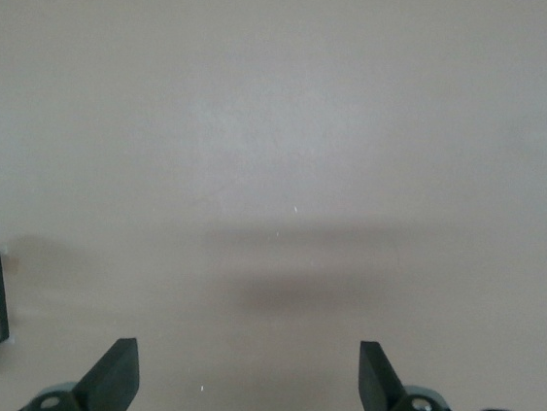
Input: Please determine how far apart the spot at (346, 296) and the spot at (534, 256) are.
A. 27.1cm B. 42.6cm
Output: A
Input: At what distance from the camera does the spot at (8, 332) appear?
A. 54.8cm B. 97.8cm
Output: A
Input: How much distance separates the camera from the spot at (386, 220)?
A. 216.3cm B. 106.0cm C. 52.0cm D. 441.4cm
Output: C
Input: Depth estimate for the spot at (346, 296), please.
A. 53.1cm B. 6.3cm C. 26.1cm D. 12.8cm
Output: A
